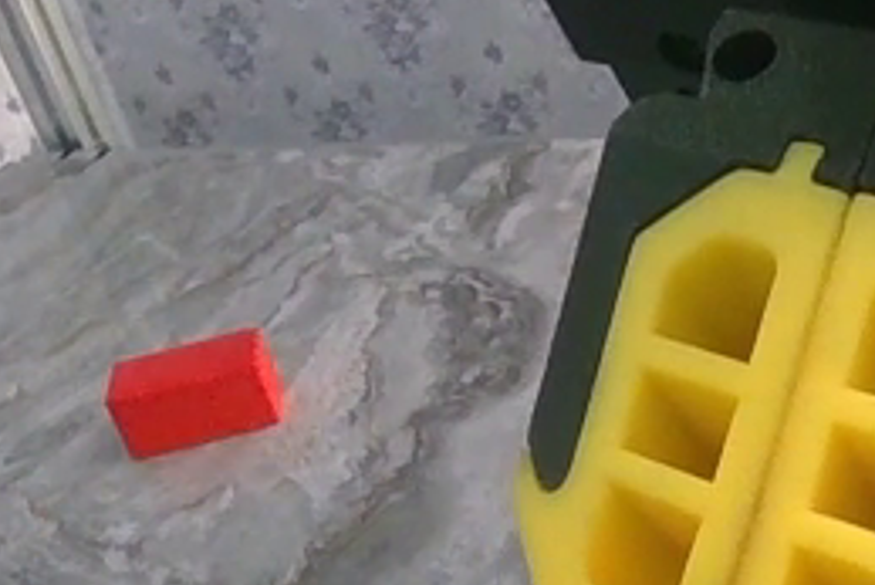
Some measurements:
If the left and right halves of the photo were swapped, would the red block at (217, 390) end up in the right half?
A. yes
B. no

A

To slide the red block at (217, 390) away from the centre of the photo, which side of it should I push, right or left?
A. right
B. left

A

